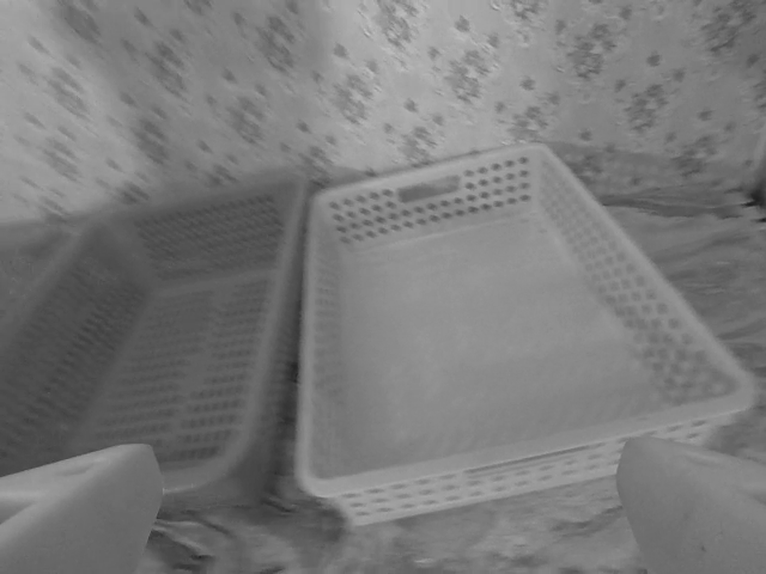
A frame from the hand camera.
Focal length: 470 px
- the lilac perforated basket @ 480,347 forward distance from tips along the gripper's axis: 275 mm
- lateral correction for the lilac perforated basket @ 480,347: right by 83 mm
